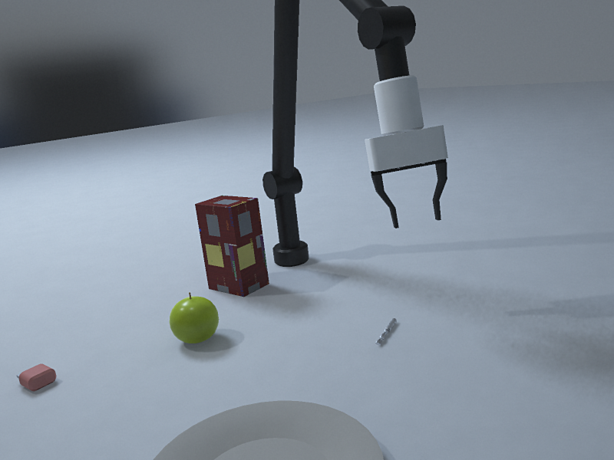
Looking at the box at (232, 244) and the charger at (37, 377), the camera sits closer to the charger.
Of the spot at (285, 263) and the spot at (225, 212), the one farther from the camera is the spot at (285, 263).
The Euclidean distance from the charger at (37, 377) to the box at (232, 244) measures 35.8 cm.
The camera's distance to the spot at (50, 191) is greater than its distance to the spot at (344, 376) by 158.6 cm.
